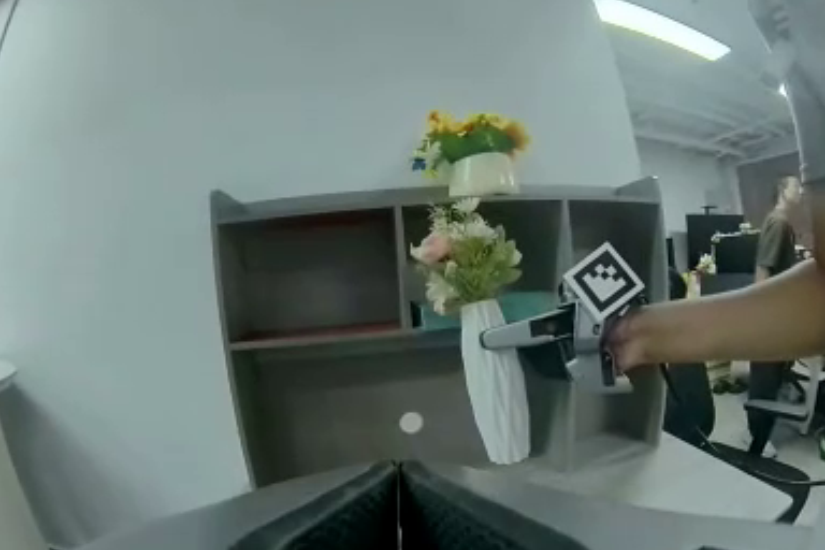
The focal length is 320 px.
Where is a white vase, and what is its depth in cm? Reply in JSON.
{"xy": [497, 389], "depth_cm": 37.4}
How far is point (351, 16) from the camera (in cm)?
64.2
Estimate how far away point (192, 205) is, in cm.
61.5
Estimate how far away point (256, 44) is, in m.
0.618
